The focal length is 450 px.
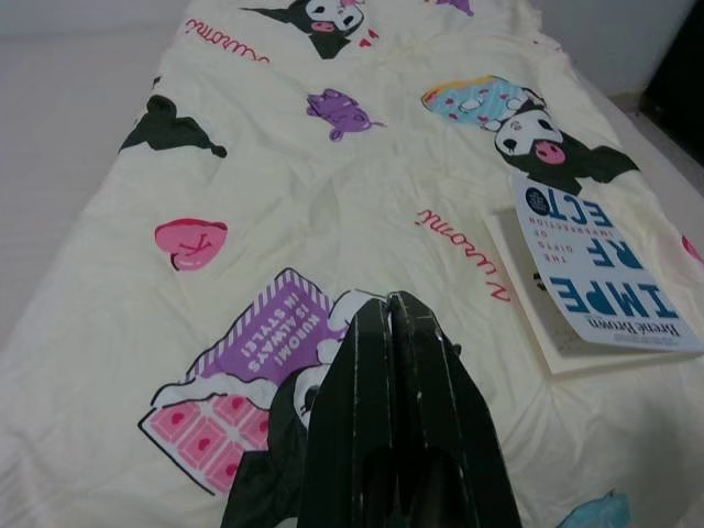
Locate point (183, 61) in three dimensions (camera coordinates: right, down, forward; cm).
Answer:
(-25.5, -30.2, 65.7)

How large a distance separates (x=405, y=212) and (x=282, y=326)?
20.0cm

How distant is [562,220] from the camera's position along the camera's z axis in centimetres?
48.5

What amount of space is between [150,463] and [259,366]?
10.3 cm

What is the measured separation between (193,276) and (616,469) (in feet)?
1.422

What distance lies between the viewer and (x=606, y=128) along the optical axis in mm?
634

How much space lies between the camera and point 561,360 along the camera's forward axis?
412 millimetres

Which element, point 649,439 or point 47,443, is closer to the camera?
point 47,443

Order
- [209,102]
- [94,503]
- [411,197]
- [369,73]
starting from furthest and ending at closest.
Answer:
[369,73] → [209,102] → [411,197] → [94,503]

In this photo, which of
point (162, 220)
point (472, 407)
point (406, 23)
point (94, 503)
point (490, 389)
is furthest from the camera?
point (406, 23)

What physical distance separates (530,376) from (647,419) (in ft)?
0.392

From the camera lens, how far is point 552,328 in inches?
16.89

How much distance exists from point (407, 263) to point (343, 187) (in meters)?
0.129

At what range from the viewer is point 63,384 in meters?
0.345

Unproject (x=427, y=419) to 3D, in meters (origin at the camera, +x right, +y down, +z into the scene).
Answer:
(0.011, 0.023, 0.068)

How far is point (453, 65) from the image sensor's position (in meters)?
0.716

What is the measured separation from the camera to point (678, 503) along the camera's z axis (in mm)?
435

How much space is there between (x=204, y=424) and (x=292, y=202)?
0.820 feet

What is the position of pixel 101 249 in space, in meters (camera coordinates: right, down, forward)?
(-0.242, -0.017, 0.426)

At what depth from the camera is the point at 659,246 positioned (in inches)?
19.68

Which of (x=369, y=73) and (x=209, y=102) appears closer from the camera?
(x=209, y=102)

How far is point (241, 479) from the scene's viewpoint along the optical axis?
333mm

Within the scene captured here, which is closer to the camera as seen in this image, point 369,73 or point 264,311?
point 264,311
